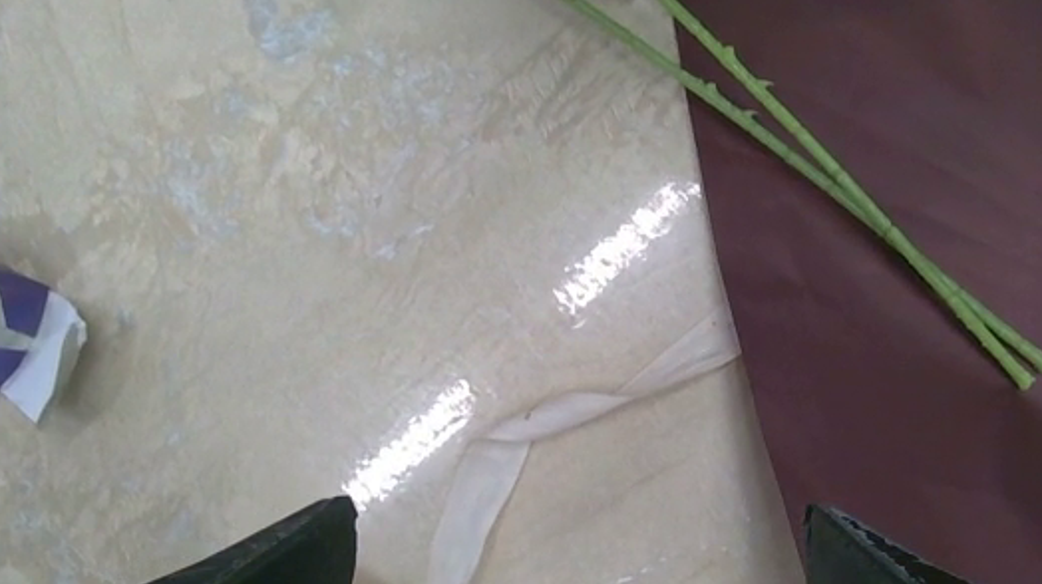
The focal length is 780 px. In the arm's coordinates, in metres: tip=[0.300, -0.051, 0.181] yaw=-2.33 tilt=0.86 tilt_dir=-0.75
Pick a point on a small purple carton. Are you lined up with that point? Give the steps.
Small purple carton: pixel (24, 330)
Spot straight below the gripper: (598, 459)
Gap right in the picture ≈ -0.219 m
Gap up in the picture ≈ 0.050 m
Picture right, in the arm's axes = (cos(yaw), sin(yaw)) = (cos(-2.33), sin(-2.33)) = (-0.688, -0.725)
Picture up, in the arm's axes = (-sin(yaw), cos(yaw)) = (0.725, -0.688)
Move = gap right × picture right + gap up × picture up = -0.219 × (-0.688, -0.725) + 0.050 × (0.725, -0.688) = (0.187, 0.124) m
Target = tip + move = (0.300, -0.051) + (0.187, 0.124) = (0.487, 0.073) m
Distance to move = √(0.187² + 0.124²) = 0.224 m
Lined up (within 0.02 m)? 0.224 ≥ 0.02, so no
